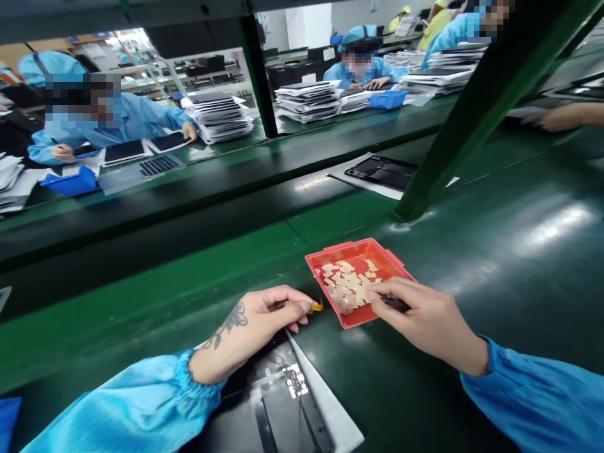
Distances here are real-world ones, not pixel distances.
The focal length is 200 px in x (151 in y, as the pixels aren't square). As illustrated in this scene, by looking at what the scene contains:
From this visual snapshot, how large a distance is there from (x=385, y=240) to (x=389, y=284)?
199mm

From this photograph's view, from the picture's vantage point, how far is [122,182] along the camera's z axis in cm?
68.2

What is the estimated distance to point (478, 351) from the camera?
0.648 ft

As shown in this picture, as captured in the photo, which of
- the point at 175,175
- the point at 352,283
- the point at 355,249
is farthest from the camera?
the point at 175,175

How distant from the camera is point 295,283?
354 mm

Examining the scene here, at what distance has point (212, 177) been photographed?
2.880ft

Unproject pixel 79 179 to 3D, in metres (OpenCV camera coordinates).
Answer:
(-0.787, -0.222, 0.645)

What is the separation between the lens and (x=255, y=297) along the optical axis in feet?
0.70

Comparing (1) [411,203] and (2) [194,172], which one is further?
(2) [194,172]

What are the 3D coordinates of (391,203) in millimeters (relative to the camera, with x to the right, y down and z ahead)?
(212, -73, 494)

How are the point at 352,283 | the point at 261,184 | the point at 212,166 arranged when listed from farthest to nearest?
1. the point at 212,166
2. the point at 261,184
3. the point at 352,283

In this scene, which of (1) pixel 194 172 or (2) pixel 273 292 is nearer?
(2) pixel 273 292

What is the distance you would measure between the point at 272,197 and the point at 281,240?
0.19 meters

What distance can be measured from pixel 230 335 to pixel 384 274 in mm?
270

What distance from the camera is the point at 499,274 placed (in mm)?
356

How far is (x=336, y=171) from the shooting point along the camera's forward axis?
2.018ft

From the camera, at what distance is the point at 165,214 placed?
50.9 cm

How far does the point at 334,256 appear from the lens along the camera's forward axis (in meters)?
0.39

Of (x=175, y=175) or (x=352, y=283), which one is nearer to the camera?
(x=352, y=283)

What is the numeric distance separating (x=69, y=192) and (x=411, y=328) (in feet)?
3.50

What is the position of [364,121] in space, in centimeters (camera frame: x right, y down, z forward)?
(29.2, -65.9, 96.1)

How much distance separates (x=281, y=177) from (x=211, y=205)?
231 millimetres

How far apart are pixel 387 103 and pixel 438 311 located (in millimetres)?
1166
